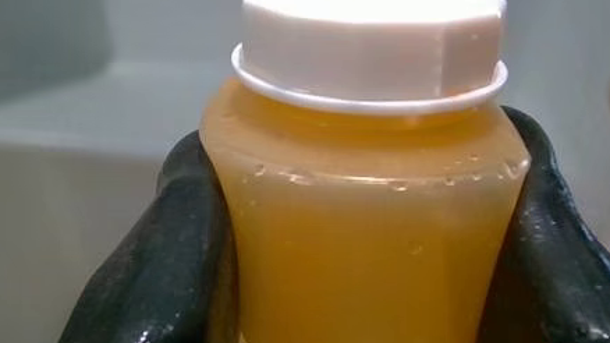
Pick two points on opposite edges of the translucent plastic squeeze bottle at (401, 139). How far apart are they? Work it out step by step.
True size: about 3.7 cm
Edges: (213, 161), (511, 127)
Apparent size = sqrt((511 - 213)^2 + (161 - 127)^2) = 300 px
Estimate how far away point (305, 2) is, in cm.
6.4
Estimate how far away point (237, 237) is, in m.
0.07
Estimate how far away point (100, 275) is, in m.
0.06
